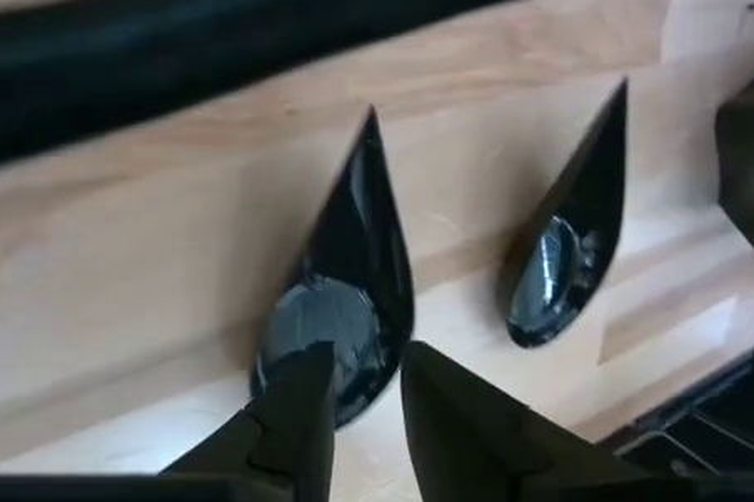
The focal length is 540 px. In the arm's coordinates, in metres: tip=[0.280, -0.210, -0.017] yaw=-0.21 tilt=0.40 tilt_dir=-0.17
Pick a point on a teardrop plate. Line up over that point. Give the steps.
Teardrop plate: at (344, 296)
Where the gripper would land: (312, 311)
Error right in the image ≈ 0.009 m
Error up in the image ≈ 0.003 m
Image right, in the arm's axes = (cos(yaw), sin(yaw)) = (cos(-0.21), sin(-0.21)) = (0.978, -0.208)
Image up, in the arm's axes = (-sin(yaw), cos(yaw)) = (0.208, 0.978)
Move = error right × image right + error up × image up = 0.009 × (0.978, -0.208) + 0.003 × (0.208, 0.978) = (0.009, 0.001) m
Goal = tip + move = (0.280, -0.210) + (0.009, 0.001) = (0.289, -0.209) m
Length of the move = √(0.009² + 0.001²) = 0.009 m
Lined up before moving (within 0.02 m)? 0.009 < 0.02, so yes
